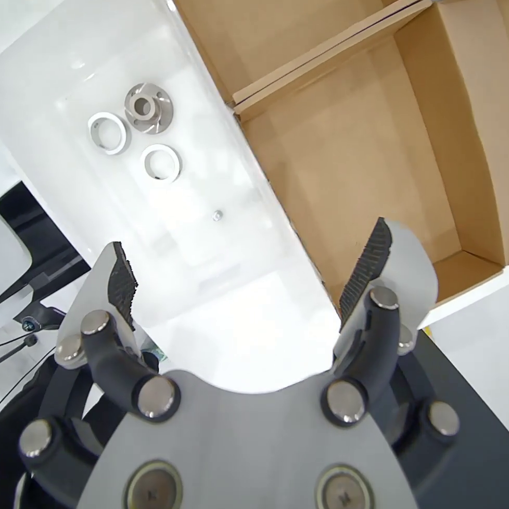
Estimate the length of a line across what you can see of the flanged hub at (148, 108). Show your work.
Actual size ≈ 5.6 cm
Endpoints: (148, 83), (148, 134)
Apparent size = 134 − 83 = 51 px
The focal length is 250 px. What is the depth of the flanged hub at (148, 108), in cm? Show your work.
Depth = focal length × actual size / apparent size = 250 × 5.6 / 51 = 27.5 cm
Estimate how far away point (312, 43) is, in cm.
27.0
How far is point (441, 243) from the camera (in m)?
0.346
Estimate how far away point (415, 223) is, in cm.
33.7
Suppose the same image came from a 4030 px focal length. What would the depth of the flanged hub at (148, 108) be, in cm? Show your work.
Depth = focal length × actual size / apparent size = 4030 × 5.6 / 51 = 442.5 cm
